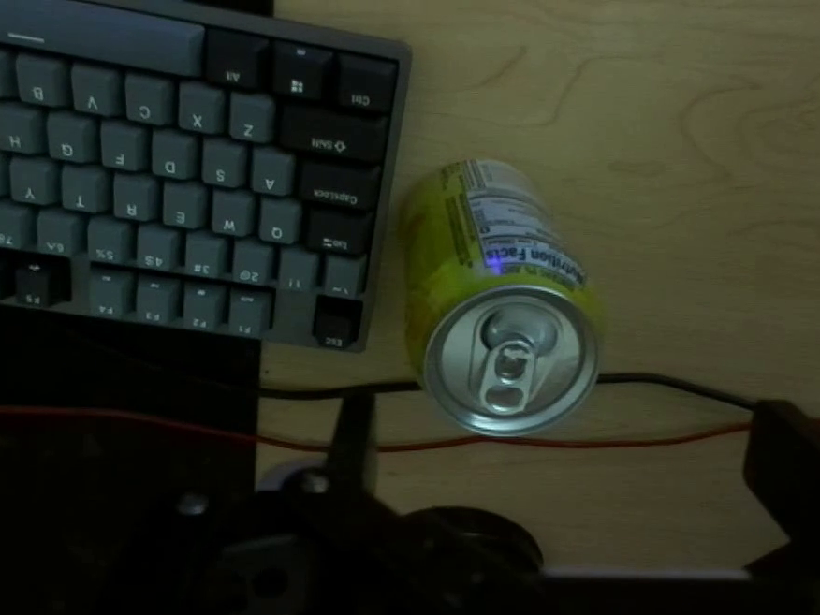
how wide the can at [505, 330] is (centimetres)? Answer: Around 6.0cm across.
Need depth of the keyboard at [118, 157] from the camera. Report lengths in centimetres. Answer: 27.2cm or so.
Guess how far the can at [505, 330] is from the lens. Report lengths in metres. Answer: Approximately 0.215m.
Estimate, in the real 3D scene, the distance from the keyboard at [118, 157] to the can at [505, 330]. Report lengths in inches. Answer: 6.8in or so.
